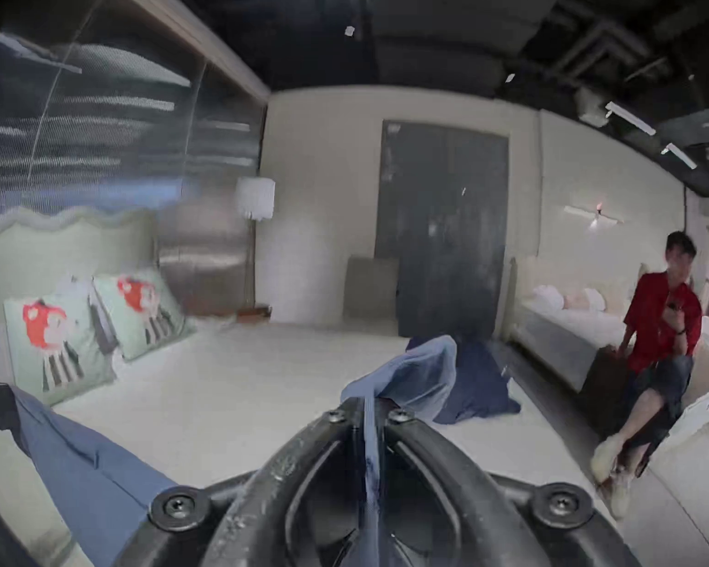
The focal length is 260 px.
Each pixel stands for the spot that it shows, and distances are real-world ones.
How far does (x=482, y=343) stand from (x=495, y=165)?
2364 mm

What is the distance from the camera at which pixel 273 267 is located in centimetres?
285.0

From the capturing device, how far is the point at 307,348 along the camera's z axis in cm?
107.4

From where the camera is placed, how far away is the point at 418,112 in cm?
245.0

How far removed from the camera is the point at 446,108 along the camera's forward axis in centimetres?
239.8

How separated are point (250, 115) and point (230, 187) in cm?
91.6

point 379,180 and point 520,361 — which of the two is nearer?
point 520,361

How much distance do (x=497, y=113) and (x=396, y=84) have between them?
121.7 cm

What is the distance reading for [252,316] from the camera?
1819 millimetres

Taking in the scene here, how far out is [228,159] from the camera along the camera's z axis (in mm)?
2191

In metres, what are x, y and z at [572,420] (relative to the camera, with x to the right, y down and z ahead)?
(1.331, 0.839, 1.074)

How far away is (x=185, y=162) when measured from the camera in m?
1.627

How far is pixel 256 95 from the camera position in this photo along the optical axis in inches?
92.40

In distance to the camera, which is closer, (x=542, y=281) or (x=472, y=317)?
(x=542, y=281)

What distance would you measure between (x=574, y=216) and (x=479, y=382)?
2976mm

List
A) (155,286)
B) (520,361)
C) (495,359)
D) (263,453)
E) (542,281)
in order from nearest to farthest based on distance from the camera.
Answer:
(263,453)
(495,359)
(155,286)
(520,361)
(542,281)

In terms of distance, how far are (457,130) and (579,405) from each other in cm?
283.3

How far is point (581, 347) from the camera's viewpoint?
4.179ft

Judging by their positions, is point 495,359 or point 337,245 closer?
point 495,359

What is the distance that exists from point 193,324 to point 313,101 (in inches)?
107.78

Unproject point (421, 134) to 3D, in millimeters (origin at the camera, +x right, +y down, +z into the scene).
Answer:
(698, -1631, 2495)

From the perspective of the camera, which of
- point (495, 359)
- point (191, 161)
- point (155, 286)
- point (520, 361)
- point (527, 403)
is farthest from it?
point (520, 361)

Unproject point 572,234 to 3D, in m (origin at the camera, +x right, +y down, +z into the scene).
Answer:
(2.592, -0.627, 2.370)
